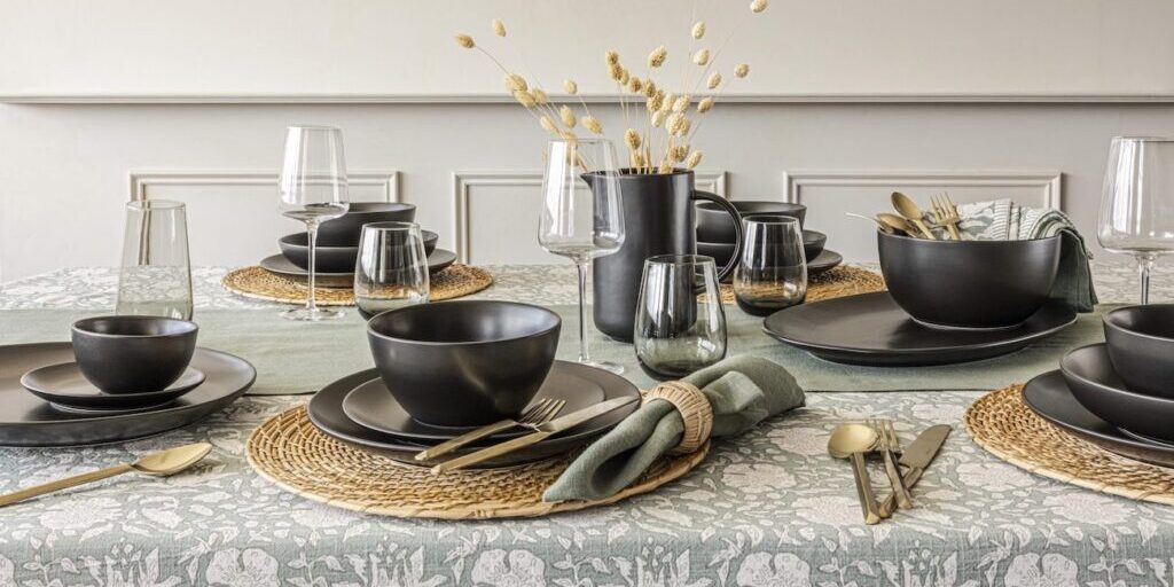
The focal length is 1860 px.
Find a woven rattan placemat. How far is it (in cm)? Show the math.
Location: (417, 485)
Edges: (251, 463), (688, 471)
Apparent size = sqrt((688 - 251)^2 + (471 - 463)^2) = 437 px
Physical size: about 34.8 cm
Depth = focal length * physical size / apparent size = 1860 * 34.8 / 437 = 148.1 cm
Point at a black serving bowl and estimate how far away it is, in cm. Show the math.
Location: (463, 358)
Edges: (375, 362), (553, 353)
Apparent size = sqrt((553 - 375)^2 + (362 - 353)^2) = 178 px
Physical size: about 14.6 cm
Depth = focal length * physical size / apparent size = 1860 * 14.6 / 178 = 152.6 cm
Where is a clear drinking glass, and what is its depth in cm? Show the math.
Location: (582, 213)
Edges: (580, 139), (589, 364)
Apparent size = sqrt((589 - 580)^2 + (364 - 139)^2) = 225 px
Physical size: about 22.6 cm
Depth = focal length * physical size / apparent size = 1860 * 22.6 / 225 = 186.8 cm
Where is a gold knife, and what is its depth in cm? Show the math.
Location: (535, 437)
Edges: (432, 472), (636, 397)
Apparent size = sqrt((636 - 432)^2 + (472 - 397)^2) = 217 px
Physical size: about 17.6 cm
Depth = focal length * physical size / apparent size = 1860 * 17.6 / 217 = 150.9 cm
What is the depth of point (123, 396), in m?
1.623
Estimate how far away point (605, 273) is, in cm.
203.9
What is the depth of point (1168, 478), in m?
1.449
